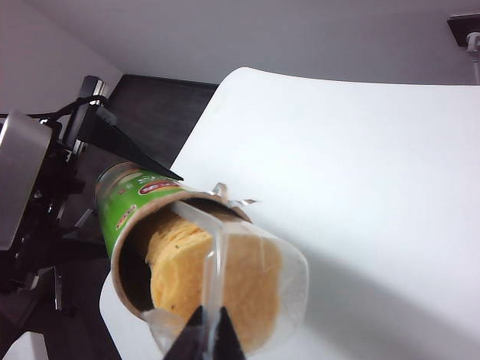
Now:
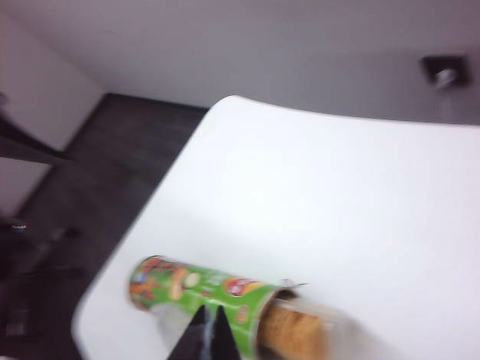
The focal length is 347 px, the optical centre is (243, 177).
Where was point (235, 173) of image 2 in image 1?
[246, 149]
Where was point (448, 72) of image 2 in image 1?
[474, 35]
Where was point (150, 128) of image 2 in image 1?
[168, 108]
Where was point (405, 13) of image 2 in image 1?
out of view
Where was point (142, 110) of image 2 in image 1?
[159, 90]
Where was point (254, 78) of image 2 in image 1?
[269, 51]
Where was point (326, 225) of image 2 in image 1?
[341, 199]
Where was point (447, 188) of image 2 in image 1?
[474, 156]
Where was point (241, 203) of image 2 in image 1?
[253, 179]
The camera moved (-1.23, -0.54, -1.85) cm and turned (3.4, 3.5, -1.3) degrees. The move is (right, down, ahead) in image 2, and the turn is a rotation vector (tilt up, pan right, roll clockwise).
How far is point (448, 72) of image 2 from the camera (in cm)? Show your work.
Match in image 1: (474, 35)
Lens distortion: small
Without the rotation = (474, 35) rotated by (-3.4, -3.5, 1.3) degrees = (443, 68)
Shift in x = 443 - 448 = -5 px, too small to triangulate
Estimated depth ~ 75.4 cm
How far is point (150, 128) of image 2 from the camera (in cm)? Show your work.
Match in image 1: (168, 108)
Lens distortion: small
Without the rotation = (168, 108) rotated by (-3.4, -3.5, 1.3) degrees = (148, 126)
Shift in x = 148 - 150 = -2 px, too small to triangulate
Estimated depth ~ 234.5 cm
